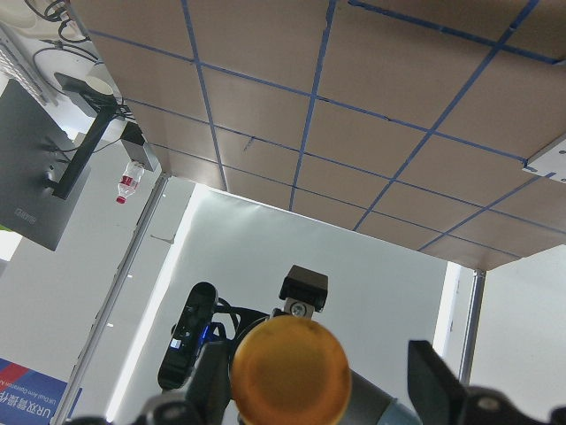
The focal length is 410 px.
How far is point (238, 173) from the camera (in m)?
1.311
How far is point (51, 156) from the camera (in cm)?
119.5
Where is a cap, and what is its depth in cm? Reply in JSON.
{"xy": [289, 374], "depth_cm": 15.0}
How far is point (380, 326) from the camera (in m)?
2.226
